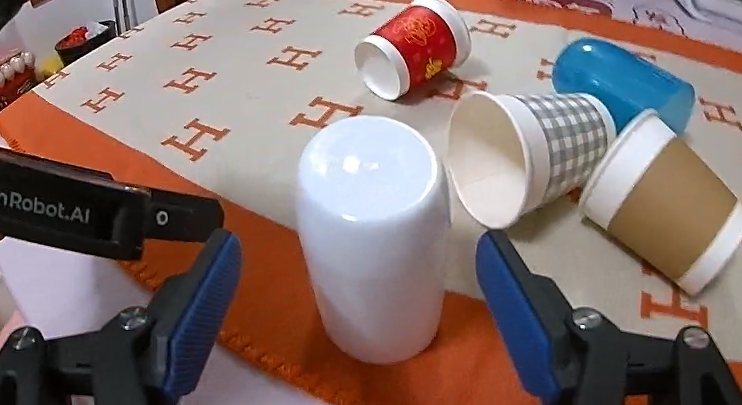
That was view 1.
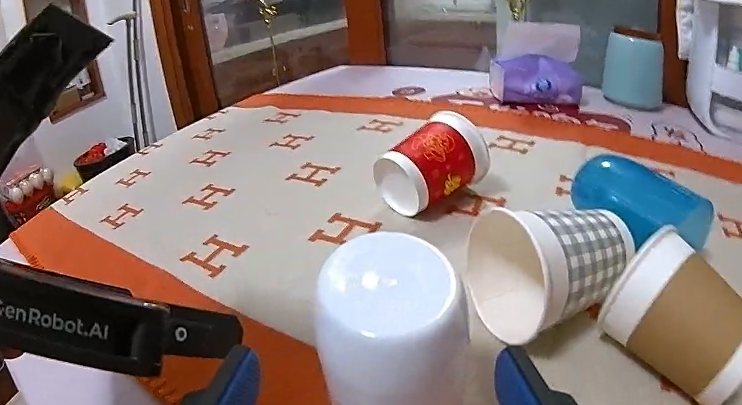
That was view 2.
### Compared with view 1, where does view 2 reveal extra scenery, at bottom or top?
top

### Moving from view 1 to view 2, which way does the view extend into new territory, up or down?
up

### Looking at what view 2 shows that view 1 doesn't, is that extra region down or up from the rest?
up

